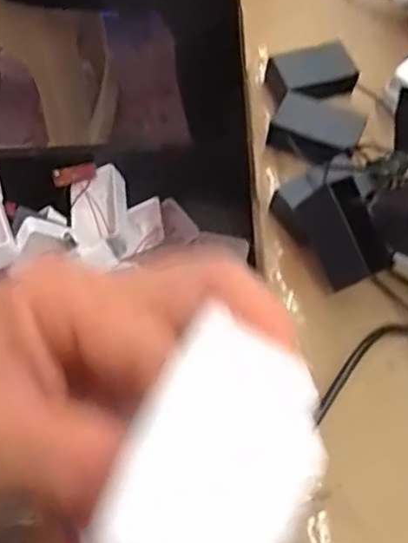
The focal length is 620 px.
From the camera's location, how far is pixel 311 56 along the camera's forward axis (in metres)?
0.39

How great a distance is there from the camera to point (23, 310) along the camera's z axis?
160 millimetres

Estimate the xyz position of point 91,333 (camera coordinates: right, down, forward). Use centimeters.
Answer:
(-2.9, 1.6, 15.5)

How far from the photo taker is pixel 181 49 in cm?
92.3

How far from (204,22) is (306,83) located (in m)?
0.56

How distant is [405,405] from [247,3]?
292 mm

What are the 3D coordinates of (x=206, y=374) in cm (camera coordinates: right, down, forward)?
(0.0, 2.0, 11.7)

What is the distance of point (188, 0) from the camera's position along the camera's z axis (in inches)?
34.13

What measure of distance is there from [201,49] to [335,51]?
56.3 centimetres

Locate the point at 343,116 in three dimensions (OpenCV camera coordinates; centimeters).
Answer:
(8.2, -9.2, 38.7)

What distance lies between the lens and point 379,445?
28.7cm

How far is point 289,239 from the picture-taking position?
13.45 inches

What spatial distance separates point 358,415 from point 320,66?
0.21m

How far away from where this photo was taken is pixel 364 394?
0.30 m

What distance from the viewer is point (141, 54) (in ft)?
4.26

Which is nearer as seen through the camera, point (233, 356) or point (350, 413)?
point (233, 356)

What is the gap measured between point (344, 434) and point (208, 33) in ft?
2.42

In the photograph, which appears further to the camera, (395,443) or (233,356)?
(395,443)

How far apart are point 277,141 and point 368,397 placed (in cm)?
15.5

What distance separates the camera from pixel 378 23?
1.445 ft
